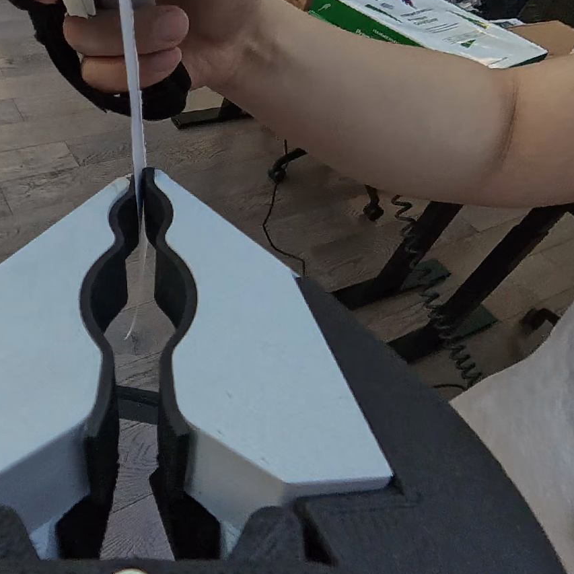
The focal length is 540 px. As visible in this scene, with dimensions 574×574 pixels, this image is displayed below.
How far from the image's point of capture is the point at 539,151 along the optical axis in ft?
1.231

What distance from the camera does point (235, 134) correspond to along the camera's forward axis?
2318 mm

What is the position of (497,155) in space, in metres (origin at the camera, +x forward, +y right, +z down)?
(0.377, 0.125, -0.086)

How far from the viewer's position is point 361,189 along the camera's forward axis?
2.335 m

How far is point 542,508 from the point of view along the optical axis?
36.4 cm

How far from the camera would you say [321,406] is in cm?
7.9

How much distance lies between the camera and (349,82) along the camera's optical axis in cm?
31.4

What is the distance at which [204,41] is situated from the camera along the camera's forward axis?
0.252 m

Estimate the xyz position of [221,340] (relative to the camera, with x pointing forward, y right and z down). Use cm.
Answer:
(8.5, -1.1, 0.8)

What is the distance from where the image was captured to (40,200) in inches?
67.98

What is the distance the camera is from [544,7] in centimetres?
341.1
